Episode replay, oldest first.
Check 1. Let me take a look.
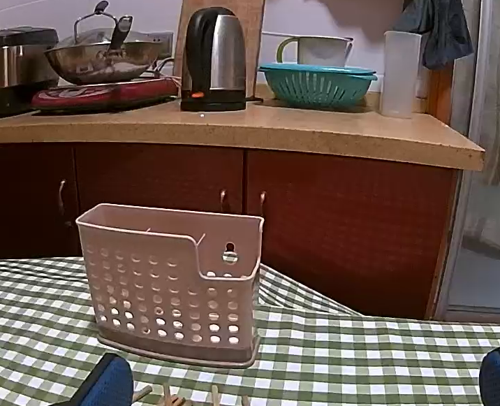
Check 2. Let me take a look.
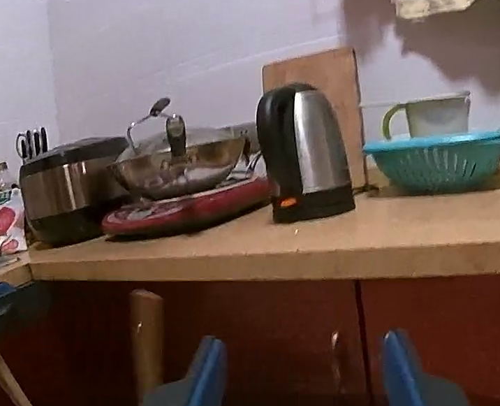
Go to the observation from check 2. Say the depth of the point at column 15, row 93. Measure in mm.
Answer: approximately 1437 millimeters
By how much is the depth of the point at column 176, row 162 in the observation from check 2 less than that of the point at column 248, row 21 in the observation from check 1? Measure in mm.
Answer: 358 millimeters
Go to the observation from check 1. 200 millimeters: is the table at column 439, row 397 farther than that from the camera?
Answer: yes
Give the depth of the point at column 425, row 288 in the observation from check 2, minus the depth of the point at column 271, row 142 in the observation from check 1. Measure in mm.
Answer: -249 millimeters
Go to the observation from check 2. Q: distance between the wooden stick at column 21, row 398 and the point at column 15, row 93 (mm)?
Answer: approximately 1544 millimeters
